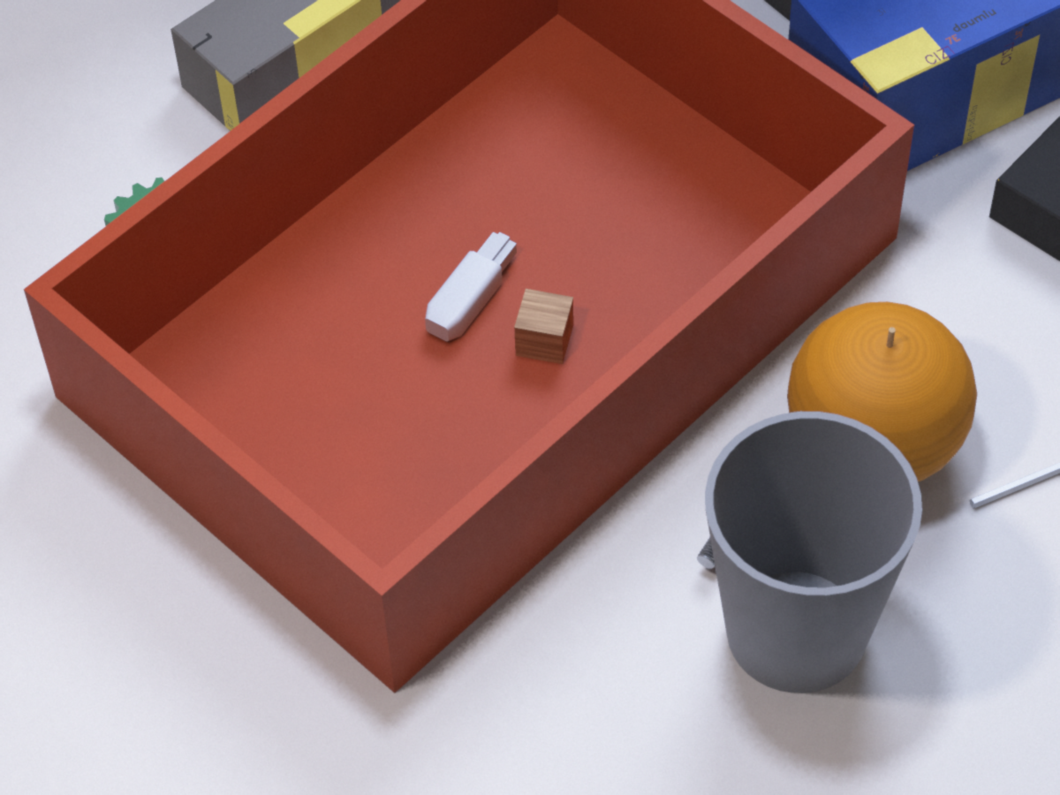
The z-distance from the camera to the block at (x=543, y=326) is 1.089 meters.
The actual distance between the plug at (x=469, y=288) and the cup at (x=807, y=533) is close to 0.183 meters.
The camera is separated from the cup at (x=807, y=533) by 1.025 meters.
Depth-wise, of the spot at pixel (x=662, y=134) and the spot at pixel (x=237, y=771), the nearer is the spot at pixel (x=237, y=771).
The distance between the lens and the spot at pixel (x=434, y=418) is 1.089 meters.
In camera coordinates, the plug at (x=469, y=288) has a depth of 1.108 meters.
